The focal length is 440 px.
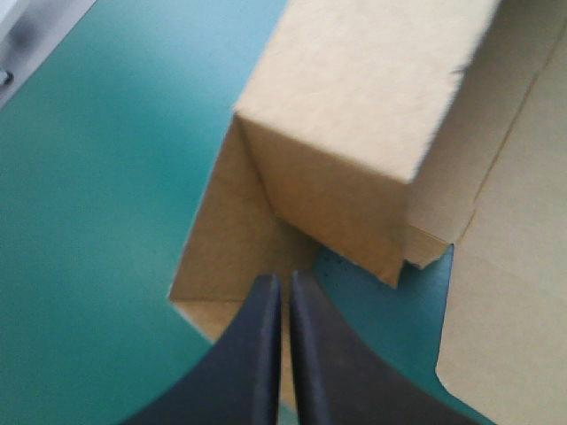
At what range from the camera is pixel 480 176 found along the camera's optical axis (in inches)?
13.53

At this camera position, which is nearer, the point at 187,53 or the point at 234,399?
the point at 234,399

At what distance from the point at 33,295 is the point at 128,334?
0.133m

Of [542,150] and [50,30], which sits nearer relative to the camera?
[542,150]

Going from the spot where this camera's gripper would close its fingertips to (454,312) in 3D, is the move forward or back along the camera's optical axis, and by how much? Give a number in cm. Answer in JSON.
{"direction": "forward", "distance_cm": 21.0}

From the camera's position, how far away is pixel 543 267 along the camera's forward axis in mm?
317

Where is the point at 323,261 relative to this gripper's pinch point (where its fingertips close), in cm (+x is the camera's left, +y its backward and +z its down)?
(-3.5, -25.3, 2.9)

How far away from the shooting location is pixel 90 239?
0.467 metres

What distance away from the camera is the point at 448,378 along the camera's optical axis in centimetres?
32.2

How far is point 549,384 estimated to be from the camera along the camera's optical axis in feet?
0.985

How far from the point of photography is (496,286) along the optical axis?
0.325 meters

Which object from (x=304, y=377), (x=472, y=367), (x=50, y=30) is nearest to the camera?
(x=304, y=377)

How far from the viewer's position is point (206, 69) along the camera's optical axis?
46.3cm

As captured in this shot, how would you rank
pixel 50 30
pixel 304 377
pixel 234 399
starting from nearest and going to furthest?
pixel 234 399 < pixel 304 377 < pixel 50 30

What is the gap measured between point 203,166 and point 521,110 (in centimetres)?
28.3

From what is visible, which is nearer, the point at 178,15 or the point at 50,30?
the point at 178,15

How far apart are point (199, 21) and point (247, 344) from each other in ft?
1.504

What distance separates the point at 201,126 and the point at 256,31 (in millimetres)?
112

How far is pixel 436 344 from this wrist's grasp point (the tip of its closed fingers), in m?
0.255

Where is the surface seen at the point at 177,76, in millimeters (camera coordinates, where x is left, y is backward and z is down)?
(111, -474, -124)

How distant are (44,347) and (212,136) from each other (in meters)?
0.276

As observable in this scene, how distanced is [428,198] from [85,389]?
1.196ft

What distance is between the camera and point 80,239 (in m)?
0.472

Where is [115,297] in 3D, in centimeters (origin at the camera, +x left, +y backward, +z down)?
(16.4, -43.9, 10.7)

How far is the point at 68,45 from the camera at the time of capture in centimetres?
54.8

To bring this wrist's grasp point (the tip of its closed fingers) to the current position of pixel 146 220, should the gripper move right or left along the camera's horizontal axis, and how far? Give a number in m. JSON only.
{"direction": "left", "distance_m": 0.138}

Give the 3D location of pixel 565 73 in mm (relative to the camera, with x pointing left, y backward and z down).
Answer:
(-218, -338, -89)
